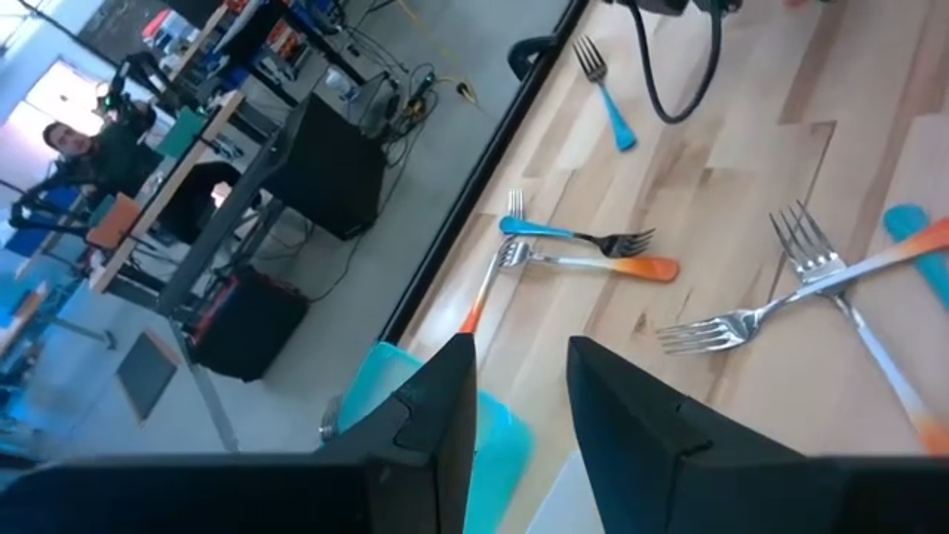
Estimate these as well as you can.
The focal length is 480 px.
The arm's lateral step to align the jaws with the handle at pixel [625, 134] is 0.141 metres to the right.
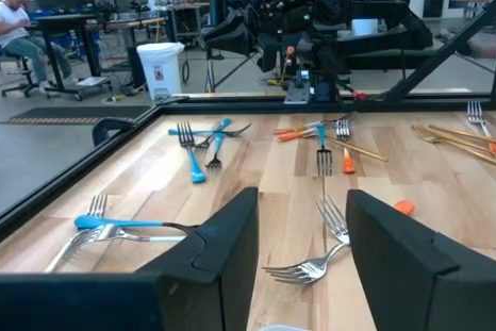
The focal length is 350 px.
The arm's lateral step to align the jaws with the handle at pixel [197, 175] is 0.119 metres to the left.
